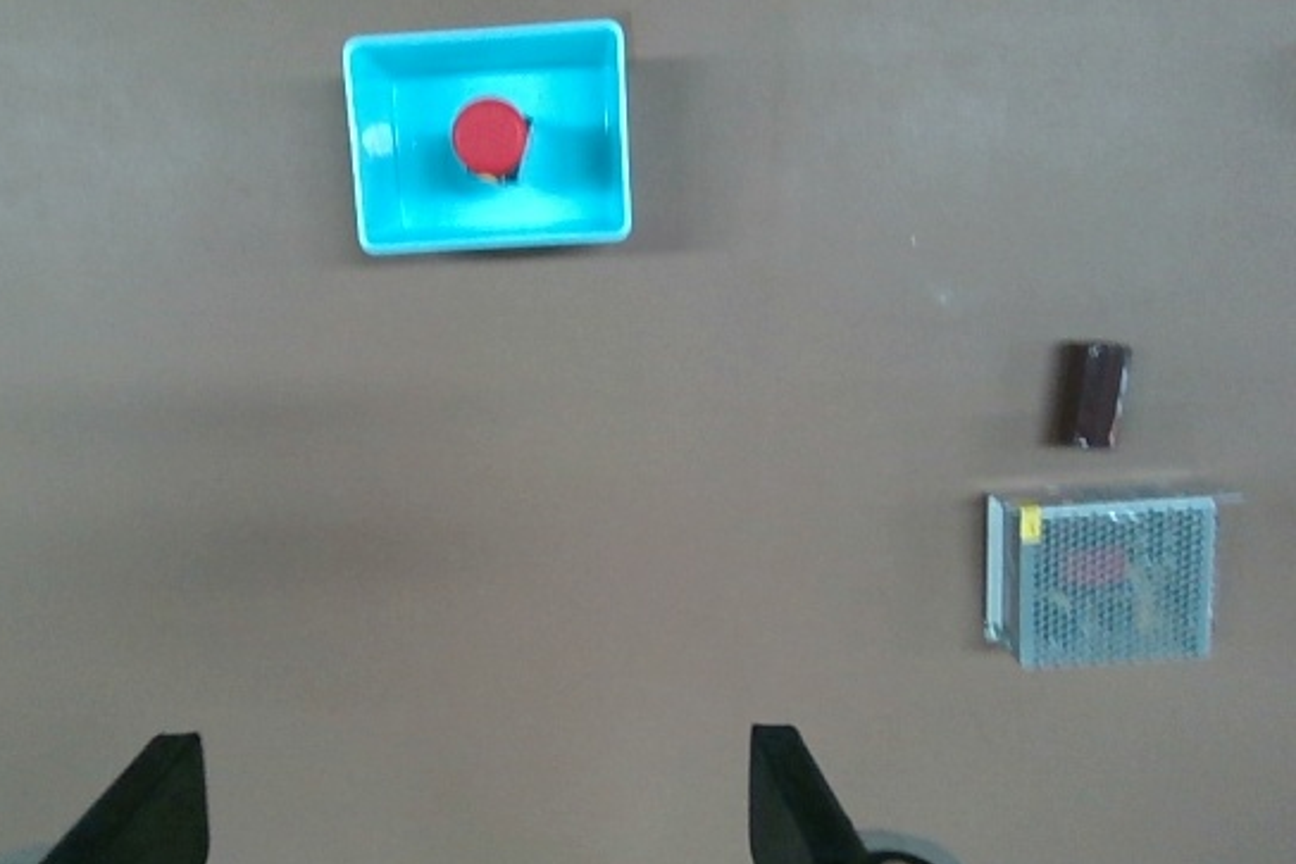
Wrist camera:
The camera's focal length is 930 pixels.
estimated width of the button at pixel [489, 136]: 0.039 m
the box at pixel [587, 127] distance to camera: 0.540 m
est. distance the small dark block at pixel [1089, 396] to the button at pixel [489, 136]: 0.377 m
